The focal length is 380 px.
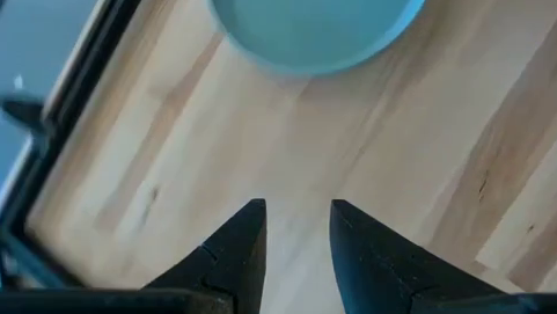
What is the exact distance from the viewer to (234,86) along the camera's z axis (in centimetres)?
33.2

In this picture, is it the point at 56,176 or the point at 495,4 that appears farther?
the point at 56,176

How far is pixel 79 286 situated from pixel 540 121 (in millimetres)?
423

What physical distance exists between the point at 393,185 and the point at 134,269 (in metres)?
0.248

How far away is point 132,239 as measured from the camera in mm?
354

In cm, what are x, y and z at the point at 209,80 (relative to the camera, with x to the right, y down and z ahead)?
(-6.3, -7.0, 33.8)

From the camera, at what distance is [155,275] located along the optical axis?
1.142 ft

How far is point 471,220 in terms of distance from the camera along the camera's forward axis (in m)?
0.285

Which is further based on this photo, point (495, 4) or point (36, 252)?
point (36, 252)

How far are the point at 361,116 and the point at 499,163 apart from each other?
107mm

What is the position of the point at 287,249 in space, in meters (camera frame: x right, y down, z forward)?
(0.008, 0.078, 0.318)

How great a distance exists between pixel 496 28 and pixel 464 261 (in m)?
0.177

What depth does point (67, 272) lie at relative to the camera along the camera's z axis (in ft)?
1.200

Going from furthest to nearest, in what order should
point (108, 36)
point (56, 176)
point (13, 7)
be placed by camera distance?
point (13, 7) → point (56, 176) → point (108, 36)

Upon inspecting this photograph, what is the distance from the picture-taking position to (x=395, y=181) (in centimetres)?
29.8

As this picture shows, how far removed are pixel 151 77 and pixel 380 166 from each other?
0.225 metres

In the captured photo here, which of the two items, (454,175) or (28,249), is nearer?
(454,175)

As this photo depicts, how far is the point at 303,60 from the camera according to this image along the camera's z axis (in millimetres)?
314

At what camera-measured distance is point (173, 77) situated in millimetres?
347

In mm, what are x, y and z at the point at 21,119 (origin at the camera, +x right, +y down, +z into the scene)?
(-244, -35, 346)

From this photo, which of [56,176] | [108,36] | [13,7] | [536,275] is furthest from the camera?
[13,7]

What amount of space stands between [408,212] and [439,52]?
127 mm

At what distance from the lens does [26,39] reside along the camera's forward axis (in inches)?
57.86
